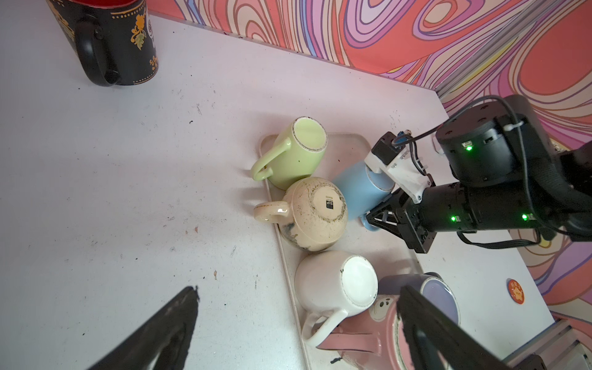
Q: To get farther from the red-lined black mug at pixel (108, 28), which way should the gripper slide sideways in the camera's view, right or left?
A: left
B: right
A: B
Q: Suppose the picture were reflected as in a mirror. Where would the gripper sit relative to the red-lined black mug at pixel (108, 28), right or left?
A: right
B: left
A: B
